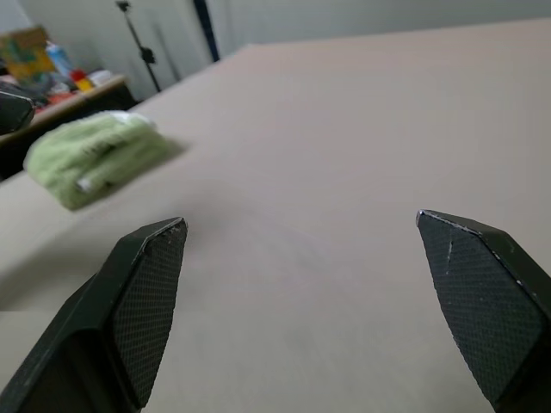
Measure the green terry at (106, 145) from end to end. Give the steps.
Physical size ≈ 15.0 cm
Edges: (42, 185), (146, 121)
Size in pixels = √((146 − 42)² + (185 − 121)²) = 122 px
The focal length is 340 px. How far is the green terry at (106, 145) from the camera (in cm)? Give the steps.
Distance from the camera = focal length × physical size ÷ size in pixels = 340 × 15.0 ÷ 122 = 41.8 cm
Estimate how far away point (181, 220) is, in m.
0.099
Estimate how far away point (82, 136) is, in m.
0.454
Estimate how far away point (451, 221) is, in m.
0.086
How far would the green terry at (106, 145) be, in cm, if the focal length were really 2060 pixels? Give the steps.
Distance from the camera = focal length × physical size ÷ size in pixels = 2060 × 15.0 ÷ 122 = 253.3 cm
